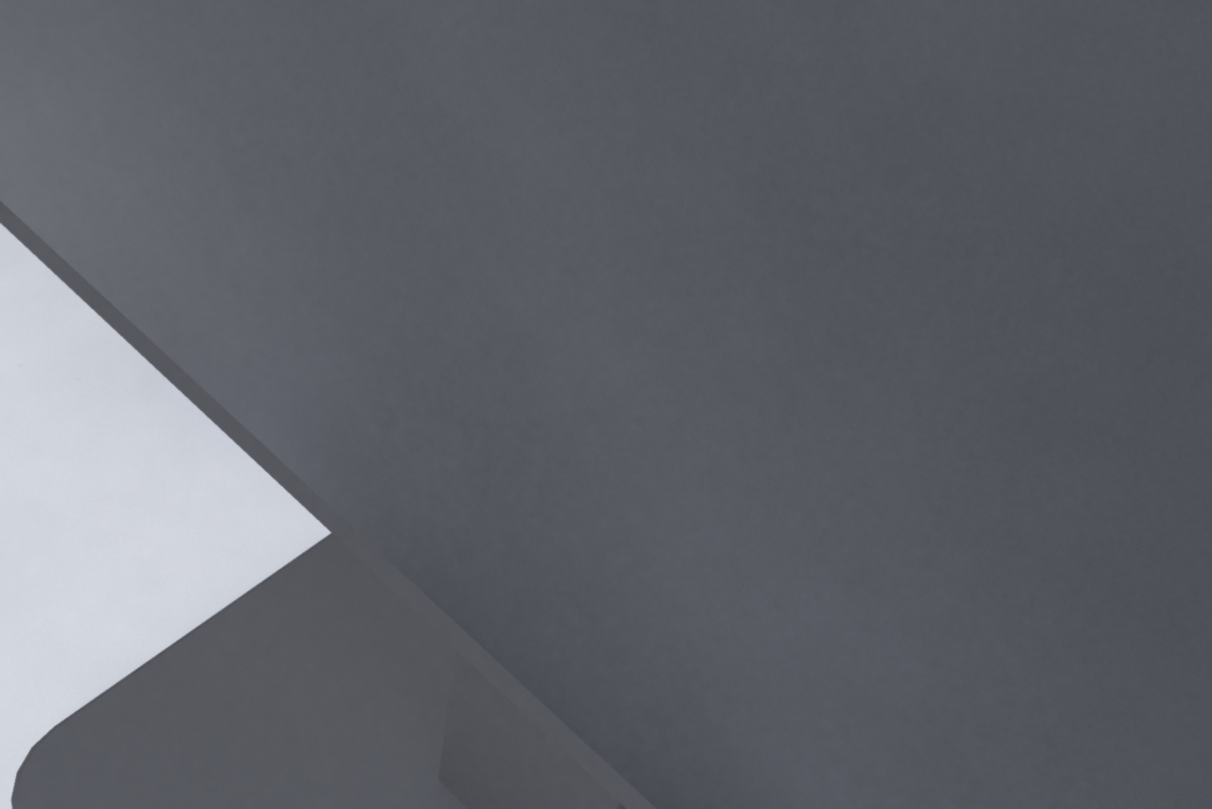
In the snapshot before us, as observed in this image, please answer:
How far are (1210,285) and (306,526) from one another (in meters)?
0.37

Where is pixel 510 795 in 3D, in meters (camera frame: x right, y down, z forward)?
(-0.024, 0.100, 0.434)

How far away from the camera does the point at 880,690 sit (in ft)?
0.92

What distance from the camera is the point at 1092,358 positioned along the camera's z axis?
0.695 feet

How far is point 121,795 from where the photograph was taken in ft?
1.47

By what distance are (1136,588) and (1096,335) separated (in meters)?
0.04

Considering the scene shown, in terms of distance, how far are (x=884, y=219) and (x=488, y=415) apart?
0.12 m

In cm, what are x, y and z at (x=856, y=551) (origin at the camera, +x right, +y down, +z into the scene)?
(3.9, 2.3, 26.5)

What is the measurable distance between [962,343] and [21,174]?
0.926 ft

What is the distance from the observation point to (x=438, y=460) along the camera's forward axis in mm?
347

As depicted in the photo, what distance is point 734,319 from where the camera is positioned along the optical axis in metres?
0.26

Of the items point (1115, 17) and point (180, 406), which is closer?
point (1115, 17)

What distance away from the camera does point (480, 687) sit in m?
0.41

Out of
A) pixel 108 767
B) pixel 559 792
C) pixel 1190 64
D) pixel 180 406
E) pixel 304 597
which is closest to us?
pixel 1190 64

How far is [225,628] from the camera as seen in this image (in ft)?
1.59

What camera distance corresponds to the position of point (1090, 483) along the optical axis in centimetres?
22.3

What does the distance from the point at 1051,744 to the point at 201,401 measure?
240mm

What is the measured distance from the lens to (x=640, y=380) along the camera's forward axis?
28.2 centimetres

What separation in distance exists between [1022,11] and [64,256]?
303mm

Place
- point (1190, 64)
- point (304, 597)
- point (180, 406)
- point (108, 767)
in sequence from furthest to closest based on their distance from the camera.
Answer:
point (180, 406) > point (304, 597) > point (108, 767) > point (1190, 64)

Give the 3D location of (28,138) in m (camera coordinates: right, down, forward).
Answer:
(-0.140, -0.064, 0.410)

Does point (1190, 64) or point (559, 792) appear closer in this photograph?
point (1190, 64)
